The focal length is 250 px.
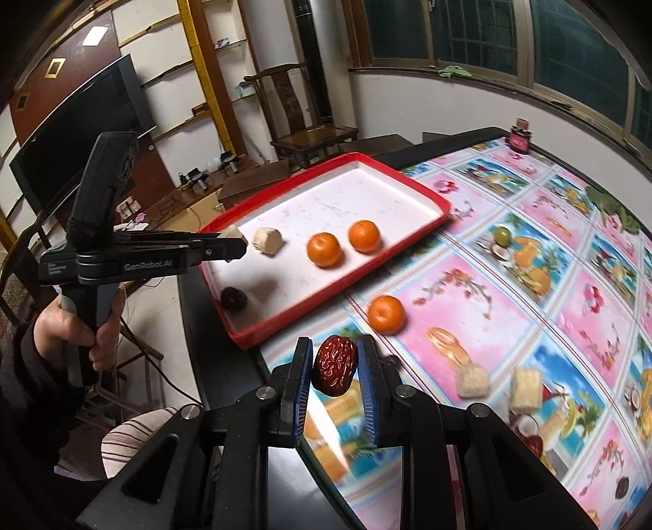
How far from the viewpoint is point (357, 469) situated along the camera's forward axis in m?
0.153

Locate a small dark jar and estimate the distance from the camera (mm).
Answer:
[518, 141], 422 mm

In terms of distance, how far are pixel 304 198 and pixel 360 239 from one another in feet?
0.495

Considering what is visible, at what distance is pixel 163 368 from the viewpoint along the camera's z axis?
107.2 centimetres

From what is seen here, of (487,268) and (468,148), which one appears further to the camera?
(468,148)

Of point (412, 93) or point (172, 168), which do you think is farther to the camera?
point (172, 168)

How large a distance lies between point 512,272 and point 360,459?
0.257 metres

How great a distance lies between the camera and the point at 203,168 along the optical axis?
1.709 m

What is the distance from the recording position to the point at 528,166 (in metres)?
0.400

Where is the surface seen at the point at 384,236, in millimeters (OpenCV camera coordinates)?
(63, -53, 297)

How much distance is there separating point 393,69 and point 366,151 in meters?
0.886

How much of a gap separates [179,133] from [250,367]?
6.648ft

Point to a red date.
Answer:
[335, 370]

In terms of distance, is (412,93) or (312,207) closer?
(312,207)

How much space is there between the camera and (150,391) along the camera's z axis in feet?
3.046

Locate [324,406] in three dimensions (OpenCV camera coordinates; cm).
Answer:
(-0.6, 10.4, 19.0)

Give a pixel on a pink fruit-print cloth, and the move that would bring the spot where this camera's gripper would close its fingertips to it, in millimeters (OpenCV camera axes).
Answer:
(530, 253), offset (260, -72, 125)

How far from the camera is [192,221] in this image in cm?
150.2

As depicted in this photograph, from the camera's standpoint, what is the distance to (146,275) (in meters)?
0.130

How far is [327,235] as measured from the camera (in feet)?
0.867
